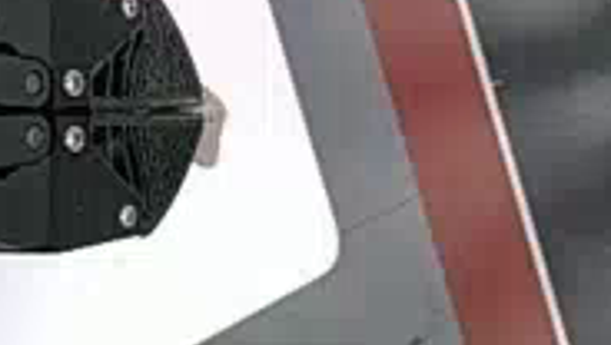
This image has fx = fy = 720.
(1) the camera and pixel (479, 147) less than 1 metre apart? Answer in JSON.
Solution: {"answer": false}
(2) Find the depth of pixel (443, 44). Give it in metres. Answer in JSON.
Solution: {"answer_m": 3.045}
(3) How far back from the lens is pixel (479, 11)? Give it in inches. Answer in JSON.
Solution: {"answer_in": 136.7}
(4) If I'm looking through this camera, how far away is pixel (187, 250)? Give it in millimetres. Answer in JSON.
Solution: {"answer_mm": 604}
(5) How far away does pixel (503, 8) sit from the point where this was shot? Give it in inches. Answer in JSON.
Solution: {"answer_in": 147.4}
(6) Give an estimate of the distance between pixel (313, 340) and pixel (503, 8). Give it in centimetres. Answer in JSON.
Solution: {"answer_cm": 245.5}
